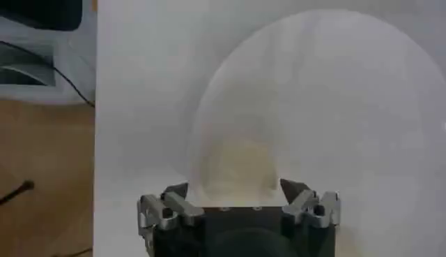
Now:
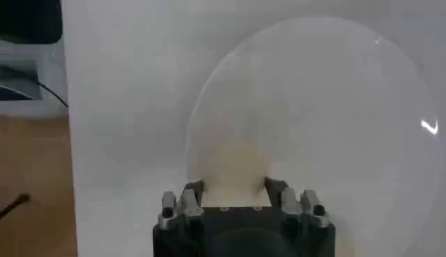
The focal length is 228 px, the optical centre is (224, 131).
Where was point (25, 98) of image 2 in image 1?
[38, 83]
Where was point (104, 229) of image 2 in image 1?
[124, 215]
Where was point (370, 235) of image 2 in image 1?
[401, 242]
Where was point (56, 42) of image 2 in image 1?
[74, 30]
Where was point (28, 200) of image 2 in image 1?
[32, 187]
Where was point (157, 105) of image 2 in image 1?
[188, 87]
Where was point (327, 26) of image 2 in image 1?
[370, 19]
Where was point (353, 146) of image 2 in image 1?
[388, 146]
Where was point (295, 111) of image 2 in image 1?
[331, 105]
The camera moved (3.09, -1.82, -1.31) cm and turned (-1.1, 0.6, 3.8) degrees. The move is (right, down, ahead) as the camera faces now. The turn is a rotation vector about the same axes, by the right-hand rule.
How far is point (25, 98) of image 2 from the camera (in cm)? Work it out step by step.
In image 1: (38, 83)
Lens distortion: small
Without the rotation = (38, 83) rotated by (1.1, -0.6, -3.8) degrees = (30, 91)
Disparity in y = 91 - 98 = -7 px, too small to triangulate
Depth by eye: about 71.9 cm
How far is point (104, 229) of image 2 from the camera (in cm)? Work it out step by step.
In image 1: (124, 215)
Lens distortion: small
Without the rotation = (124, 215) rotated by (1.1, -0.6, -3.8) degrees = (128, 217)
Disparity in x = 128 - 104 = 24 px
Pixels from centre = 128 - 224 = -96 px
Depth = (focal length * move right - pixels from centre * move ahead) / disparity = (228 * 3.09 - (-96) * (-1.31)) / 24 = (704.52 - 125.76) / 24 = 578.76 / 24 = 24.1 cm
